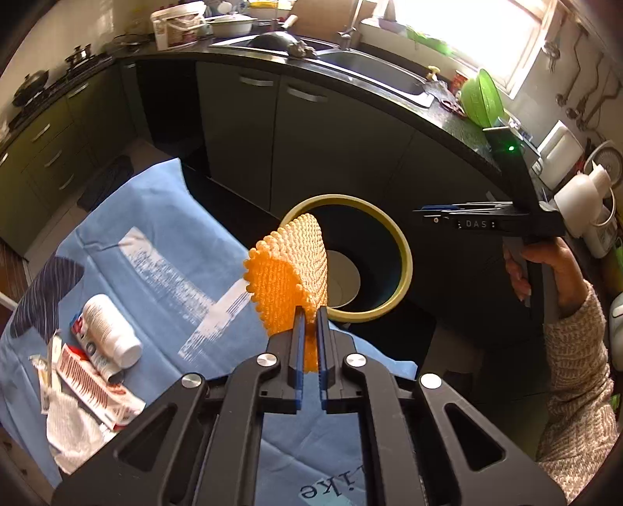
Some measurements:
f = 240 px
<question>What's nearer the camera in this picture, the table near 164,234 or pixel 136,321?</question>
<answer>Pixel 136,321.</answer>
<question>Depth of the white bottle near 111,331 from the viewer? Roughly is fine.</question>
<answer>Around 179 mm.</answer>
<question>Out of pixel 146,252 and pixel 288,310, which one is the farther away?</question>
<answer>Pixel 146,252.</answer>
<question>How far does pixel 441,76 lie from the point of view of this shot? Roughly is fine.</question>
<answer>Around 627 mm.</answer>
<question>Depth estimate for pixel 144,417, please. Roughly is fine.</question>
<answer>Around 42 mm.</answer>
